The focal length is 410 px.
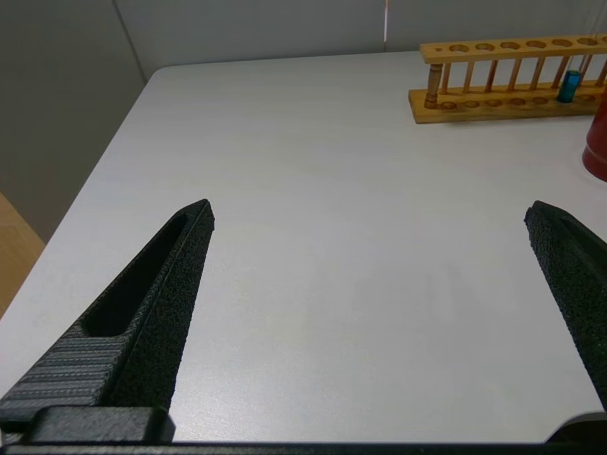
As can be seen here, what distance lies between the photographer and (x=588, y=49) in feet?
1.518

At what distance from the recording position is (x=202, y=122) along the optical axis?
1.923 ft

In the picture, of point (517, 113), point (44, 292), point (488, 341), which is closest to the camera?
point (488, 341)

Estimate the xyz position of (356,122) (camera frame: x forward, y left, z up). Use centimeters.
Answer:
(54.3, -7.2, 14.1)

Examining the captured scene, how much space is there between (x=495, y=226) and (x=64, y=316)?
396 millimetres

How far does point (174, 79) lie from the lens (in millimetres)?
700

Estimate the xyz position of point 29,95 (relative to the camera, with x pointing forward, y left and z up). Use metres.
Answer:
(0.792, 0.506, 0.246)

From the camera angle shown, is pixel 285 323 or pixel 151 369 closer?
pixel 151 369

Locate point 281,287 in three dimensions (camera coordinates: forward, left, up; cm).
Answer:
(35.6, 1.8, -5.2)

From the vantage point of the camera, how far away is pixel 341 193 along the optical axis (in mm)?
440

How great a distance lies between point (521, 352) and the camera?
27.4cm

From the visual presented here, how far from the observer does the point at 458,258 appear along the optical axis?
1.165 feet

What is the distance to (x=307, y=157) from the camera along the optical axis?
0.497m

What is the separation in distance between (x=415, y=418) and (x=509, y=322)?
109mm

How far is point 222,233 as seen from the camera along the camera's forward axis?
16.42 inches

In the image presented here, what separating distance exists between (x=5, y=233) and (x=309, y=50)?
1449 mm

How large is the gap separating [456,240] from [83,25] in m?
0.694

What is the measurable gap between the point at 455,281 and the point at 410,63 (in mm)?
451

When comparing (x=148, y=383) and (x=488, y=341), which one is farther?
(x=488, y=341)

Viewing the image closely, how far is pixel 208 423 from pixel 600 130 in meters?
0.454

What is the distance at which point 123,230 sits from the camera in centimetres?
43.9

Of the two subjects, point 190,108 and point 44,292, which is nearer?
point 44,292

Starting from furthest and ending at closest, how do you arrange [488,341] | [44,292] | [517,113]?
1. [517,113]
2. [44,292]
3. [488,341]
